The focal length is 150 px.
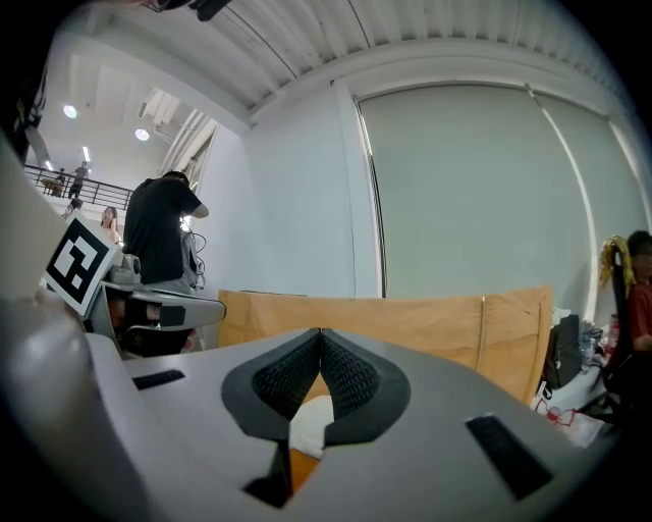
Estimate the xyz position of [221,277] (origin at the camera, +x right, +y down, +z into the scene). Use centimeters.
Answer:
(-92.9, 19.3, 122.4)

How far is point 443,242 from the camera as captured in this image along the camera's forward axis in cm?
65.1

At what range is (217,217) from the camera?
1376mm

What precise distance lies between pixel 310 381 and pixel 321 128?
4.136 ft

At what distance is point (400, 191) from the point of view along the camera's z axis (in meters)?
0.76

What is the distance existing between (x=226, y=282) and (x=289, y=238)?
761 mm

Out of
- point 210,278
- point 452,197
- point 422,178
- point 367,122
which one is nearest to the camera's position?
point 452,197

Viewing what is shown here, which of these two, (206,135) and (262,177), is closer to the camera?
(262,177)

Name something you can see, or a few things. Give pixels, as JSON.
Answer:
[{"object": "white armchair", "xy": [310, 422]}]

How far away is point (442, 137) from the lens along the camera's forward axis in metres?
0.66

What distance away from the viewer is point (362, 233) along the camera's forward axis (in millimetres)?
699

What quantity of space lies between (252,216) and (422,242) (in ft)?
3.76

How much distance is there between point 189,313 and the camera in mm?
113

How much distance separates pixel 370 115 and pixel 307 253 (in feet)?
3.66

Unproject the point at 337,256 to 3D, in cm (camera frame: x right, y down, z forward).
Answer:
(6.2, 0.1, 76.9)

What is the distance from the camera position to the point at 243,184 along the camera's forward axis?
47.53 inches

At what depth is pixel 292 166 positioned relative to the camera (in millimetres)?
964

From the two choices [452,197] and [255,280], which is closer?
[452,197]
